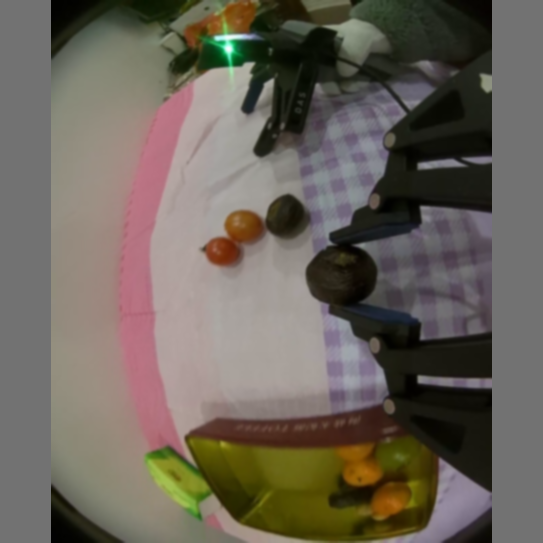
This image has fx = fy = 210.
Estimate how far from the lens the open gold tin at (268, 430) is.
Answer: 14.3 cm
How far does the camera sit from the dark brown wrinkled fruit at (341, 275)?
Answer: 10.0 cm
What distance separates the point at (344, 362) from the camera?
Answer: 14.9 cm
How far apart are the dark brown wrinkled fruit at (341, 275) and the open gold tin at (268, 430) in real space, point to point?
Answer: 14.8 cm
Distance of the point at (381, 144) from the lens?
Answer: 15.4 cm
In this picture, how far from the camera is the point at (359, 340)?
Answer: 14.7 cm
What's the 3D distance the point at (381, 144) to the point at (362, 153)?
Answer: 2.3 cm
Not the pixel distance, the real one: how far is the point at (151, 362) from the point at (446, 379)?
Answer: 37.5 cm
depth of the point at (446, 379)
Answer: 11.0 cm
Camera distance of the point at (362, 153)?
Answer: 16.2 cm
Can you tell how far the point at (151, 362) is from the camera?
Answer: 26.4 cm
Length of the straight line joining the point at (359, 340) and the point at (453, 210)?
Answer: 13.2 cm
